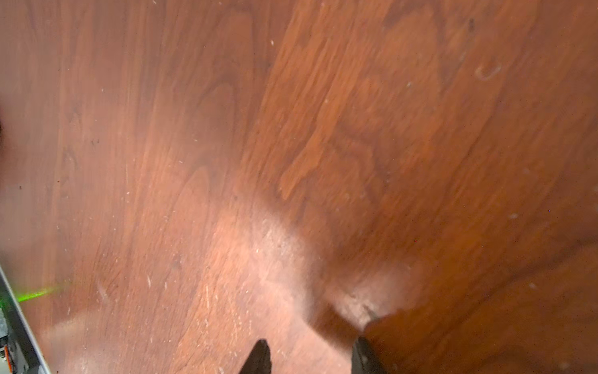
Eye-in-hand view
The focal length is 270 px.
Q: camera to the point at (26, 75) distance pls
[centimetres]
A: roughly 25.1 cm
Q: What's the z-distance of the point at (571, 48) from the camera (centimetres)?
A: roughly 5.8 cm
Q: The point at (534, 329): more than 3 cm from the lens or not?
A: yes
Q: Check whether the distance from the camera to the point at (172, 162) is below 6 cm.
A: no
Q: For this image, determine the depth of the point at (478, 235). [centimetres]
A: roughly 7.1 cm
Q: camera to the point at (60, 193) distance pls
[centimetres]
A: roughly 23.7 cm
